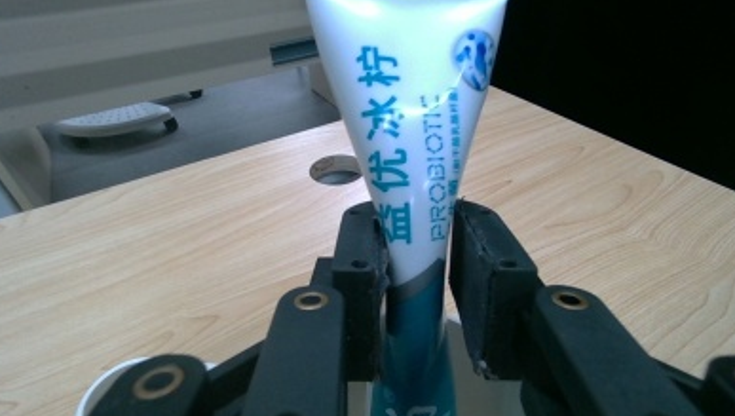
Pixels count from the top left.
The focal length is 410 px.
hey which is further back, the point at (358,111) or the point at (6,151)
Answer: the point at (6,151)
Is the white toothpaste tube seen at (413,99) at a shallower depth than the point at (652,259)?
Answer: yes
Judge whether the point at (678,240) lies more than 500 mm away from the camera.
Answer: no
